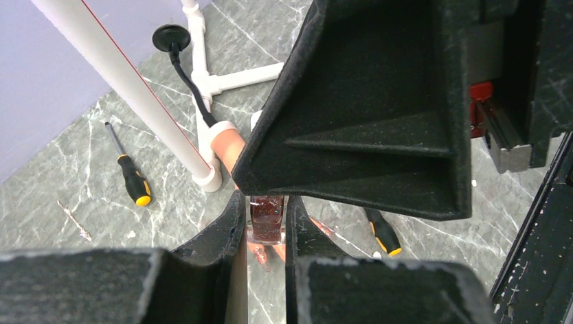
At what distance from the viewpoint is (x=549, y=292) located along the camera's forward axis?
1.135 feet

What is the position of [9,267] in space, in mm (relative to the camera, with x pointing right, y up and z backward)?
(-32, -12, -34)

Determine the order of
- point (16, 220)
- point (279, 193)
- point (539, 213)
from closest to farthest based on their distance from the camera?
point (279, 193), point (539, 213), point (16, 220)

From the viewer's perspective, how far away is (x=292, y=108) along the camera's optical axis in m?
0.09

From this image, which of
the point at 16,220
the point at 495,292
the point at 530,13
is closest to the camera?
the point at 530,13

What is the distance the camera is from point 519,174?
1.359 feet

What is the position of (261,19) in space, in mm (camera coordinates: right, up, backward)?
(-53, 299, -622)

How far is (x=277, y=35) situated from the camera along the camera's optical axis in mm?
595

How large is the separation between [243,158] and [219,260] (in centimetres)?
4.5

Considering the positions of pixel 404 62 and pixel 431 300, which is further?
pixel 404 62

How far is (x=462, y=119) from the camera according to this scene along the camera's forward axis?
0.225 feet

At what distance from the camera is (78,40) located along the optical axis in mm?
199

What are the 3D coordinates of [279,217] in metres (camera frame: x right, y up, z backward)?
(-0.003, -0.025, -0.134)

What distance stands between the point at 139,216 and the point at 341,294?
0.48 metres

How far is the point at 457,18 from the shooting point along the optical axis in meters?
0.06

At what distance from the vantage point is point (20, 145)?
1.662ft

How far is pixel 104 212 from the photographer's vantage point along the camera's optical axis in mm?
463

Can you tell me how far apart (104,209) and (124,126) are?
0.16 m

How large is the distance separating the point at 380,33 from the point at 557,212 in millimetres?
468

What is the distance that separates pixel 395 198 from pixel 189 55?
1.928ft

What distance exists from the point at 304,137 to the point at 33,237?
557 mm

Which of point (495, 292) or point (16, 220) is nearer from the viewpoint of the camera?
point (495, 292)

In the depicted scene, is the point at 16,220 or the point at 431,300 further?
the point at 16,220
